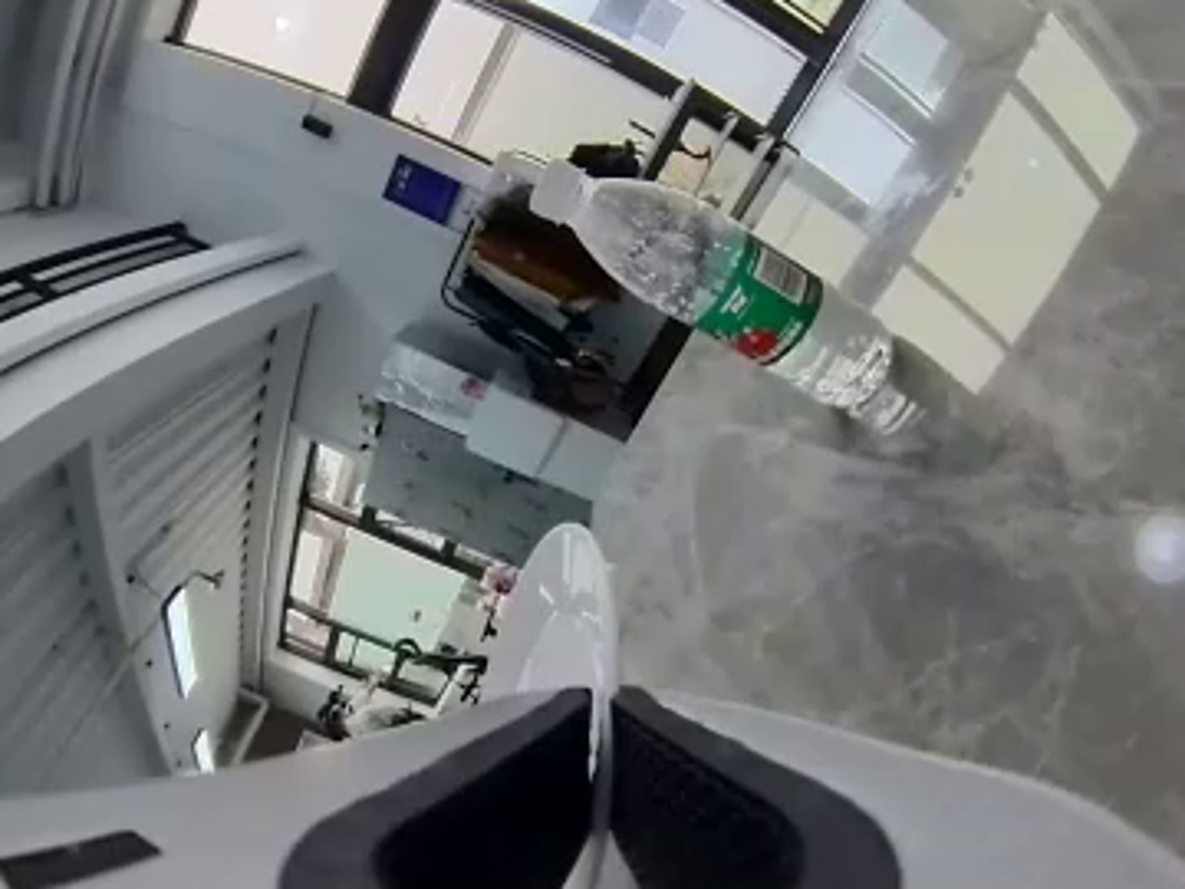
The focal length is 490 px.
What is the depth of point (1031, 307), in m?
0.189
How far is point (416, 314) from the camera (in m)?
3.253
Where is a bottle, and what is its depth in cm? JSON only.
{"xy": [663, 242], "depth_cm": 24.4}
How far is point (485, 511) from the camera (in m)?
3.548
